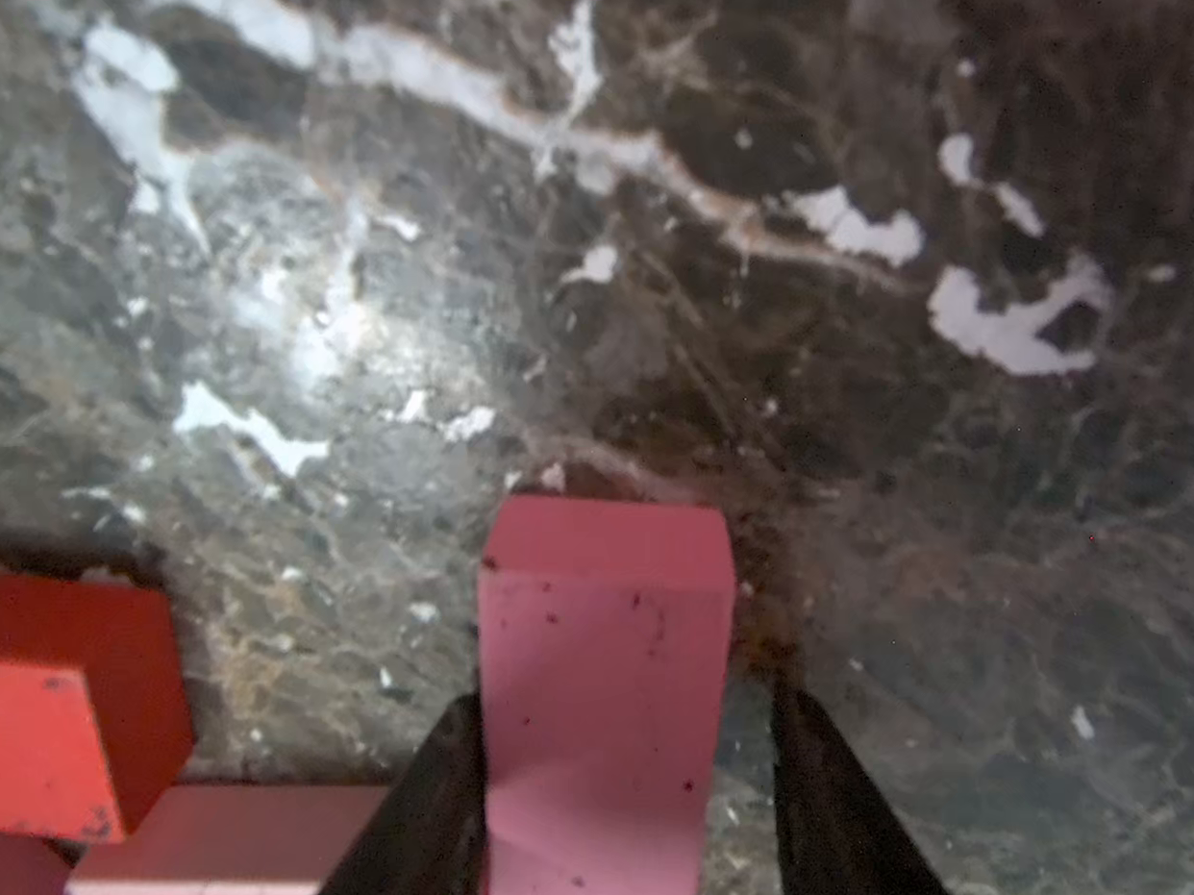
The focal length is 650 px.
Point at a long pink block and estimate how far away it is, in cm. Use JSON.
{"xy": [606, 582], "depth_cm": 7.2}
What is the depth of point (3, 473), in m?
0.09
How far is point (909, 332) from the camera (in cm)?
7.7
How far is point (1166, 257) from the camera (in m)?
0.07
